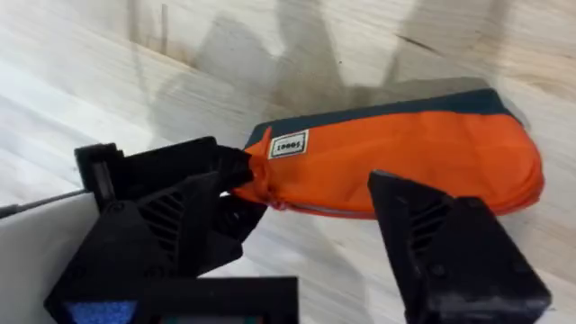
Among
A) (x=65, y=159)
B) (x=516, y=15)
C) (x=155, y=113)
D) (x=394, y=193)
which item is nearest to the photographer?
(x=394, y=193)

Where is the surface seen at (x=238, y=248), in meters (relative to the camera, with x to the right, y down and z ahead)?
(-0.037, 0.062, 0.223)

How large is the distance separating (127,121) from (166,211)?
265mm

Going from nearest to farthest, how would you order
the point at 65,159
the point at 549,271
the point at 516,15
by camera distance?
the point at 516,15 < the point at 549,271 < the point at 65,159

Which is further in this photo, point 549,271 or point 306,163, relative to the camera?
point 549,271

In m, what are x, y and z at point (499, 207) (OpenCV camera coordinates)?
(0.117, 0.028, 0.186)

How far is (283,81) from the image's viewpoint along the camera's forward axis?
0.957 ft

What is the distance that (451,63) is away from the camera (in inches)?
9.61

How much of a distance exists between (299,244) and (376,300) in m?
0.108

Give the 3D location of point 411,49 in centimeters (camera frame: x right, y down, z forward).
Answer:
(9.0, -8.1, 24.8)

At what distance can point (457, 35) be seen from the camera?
235mm

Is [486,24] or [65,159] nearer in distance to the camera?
[486,24]

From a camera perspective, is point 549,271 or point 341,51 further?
point 549,271

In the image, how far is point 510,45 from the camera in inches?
8.97

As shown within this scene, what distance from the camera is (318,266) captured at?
1.239 feet

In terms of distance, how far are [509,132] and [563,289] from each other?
198mm

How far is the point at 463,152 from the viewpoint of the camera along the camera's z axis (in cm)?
20.1

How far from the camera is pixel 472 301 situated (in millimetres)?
99

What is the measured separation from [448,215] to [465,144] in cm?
9.2

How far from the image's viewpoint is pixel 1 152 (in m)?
0.471

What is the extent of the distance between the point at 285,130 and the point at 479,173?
0.149 meters

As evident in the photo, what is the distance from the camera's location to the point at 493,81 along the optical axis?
241mm

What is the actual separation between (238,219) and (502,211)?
0.547 ft
